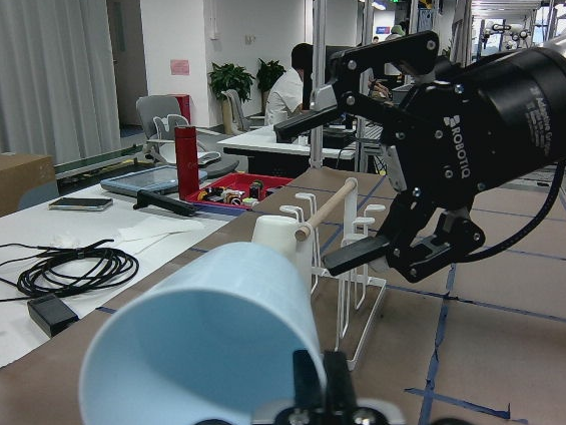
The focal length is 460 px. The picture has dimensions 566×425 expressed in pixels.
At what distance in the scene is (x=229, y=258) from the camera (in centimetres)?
18.7

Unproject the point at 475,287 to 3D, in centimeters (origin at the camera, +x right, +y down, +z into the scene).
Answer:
(31.7, 12.3, 76.1)

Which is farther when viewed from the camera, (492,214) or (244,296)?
(492,214)

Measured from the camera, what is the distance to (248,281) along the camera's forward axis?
161mm

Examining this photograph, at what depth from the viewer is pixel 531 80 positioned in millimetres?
271

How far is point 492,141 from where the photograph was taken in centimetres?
27.3

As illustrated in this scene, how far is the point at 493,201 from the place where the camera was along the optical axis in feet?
3.91

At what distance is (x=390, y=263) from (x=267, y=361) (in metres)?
0.13

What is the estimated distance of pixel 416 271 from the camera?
1.000ft

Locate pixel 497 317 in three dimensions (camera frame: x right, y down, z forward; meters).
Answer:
(0.314, 0.154, 0.676)

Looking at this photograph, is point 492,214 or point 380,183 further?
point 380,183

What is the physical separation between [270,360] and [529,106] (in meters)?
0.20

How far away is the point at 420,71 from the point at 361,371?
399 millimetres

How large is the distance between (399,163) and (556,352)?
1.552ft

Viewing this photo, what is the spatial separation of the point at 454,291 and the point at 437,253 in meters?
0.49

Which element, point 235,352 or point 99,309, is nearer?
point 235,352

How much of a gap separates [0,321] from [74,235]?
1.272ft

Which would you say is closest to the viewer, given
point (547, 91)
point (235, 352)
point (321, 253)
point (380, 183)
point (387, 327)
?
point (235, 352)

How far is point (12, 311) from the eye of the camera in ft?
2.70

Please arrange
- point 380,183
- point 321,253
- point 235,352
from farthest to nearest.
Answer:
1. point 380,183
2. point 321,253
3. point 235,352

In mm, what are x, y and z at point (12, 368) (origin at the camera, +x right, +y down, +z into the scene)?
(-323, 186, 558)

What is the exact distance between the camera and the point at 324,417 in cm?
12.3

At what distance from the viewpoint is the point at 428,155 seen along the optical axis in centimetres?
28.1
